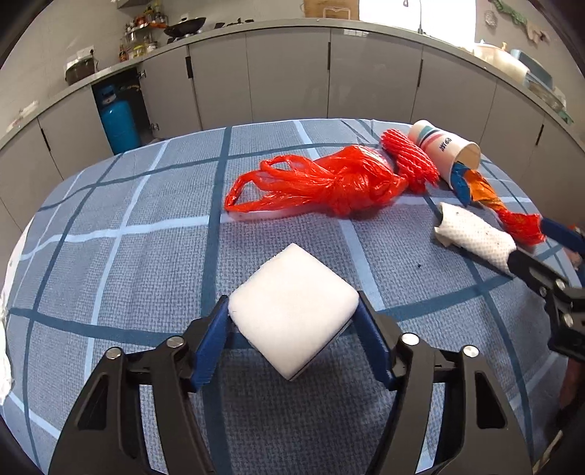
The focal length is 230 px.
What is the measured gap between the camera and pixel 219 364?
109 mm

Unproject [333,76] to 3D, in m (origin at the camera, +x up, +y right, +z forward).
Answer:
(0.774, 0.207, 0.852)

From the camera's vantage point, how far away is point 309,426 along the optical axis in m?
0.086

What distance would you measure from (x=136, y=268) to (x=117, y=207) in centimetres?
10.8

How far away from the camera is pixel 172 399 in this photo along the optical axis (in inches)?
1.82

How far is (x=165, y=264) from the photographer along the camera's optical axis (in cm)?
15.5

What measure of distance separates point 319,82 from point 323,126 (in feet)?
2.788

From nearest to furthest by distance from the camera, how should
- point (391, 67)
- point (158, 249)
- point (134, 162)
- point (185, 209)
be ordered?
point (158, 249) < point (185, 209) < point (134, 162) < point (391, 67)

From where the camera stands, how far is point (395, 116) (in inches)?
35.49

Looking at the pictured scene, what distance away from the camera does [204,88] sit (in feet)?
3.451

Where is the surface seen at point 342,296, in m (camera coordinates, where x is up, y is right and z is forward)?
(-0.028, 0.026, 0.107)

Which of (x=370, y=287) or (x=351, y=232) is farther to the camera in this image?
(x=351, y=232)

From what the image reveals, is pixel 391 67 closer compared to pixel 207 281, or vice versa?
pixel 207 281

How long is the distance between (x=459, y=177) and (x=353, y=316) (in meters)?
0.215

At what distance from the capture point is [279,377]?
0.343ft

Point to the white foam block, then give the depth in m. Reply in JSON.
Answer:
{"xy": [292, 311], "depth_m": 0.104}

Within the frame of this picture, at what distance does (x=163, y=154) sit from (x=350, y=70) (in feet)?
3.164

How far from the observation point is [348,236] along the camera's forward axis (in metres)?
0.165
